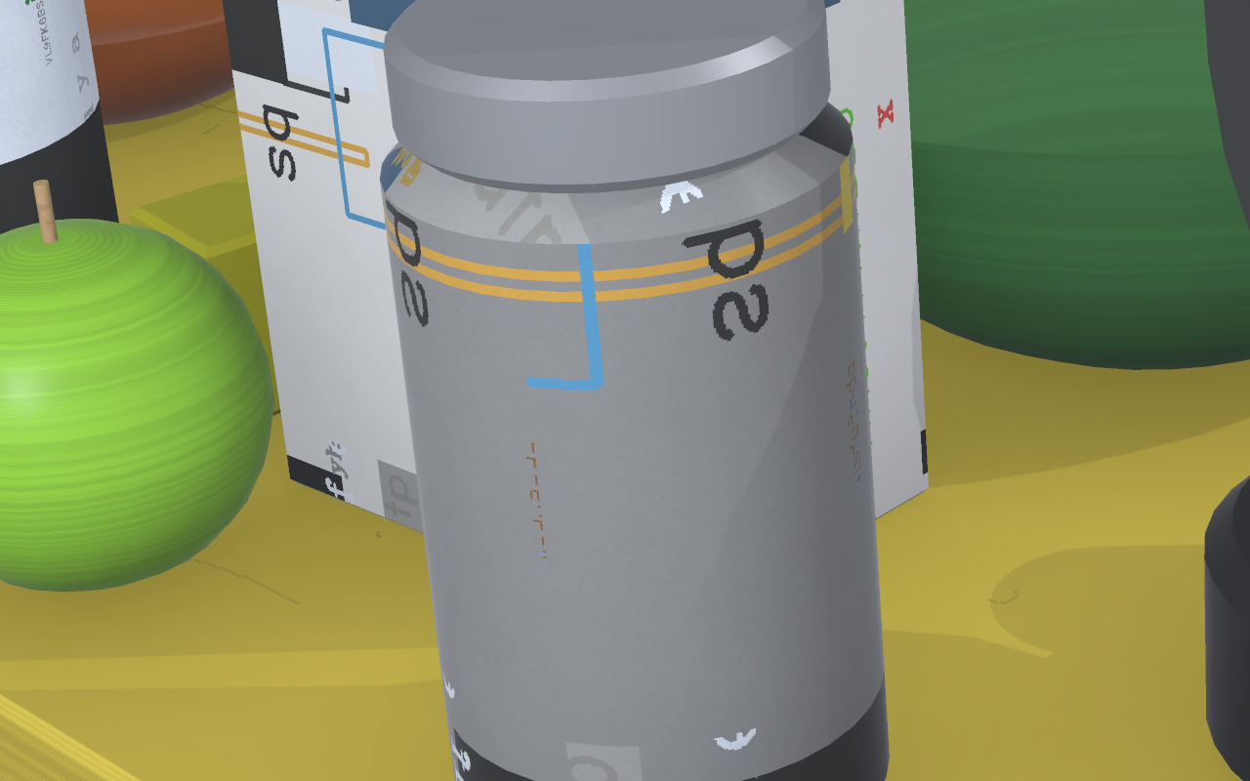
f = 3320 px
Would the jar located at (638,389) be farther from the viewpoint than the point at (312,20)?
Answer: nope
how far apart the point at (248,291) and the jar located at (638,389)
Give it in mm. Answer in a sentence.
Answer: I get 196 mm.
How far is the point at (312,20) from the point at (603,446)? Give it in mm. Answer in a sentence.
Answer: I get 138 mm.
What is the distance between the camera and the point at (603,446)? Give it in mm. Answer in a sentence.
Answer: Its depth is about 426 mm.
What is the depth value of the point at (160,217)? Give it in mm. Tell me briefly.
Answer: About 613 mm from the camera.
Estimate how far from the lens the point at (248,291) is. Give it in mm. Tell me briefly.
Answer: Maybe 604 mm.
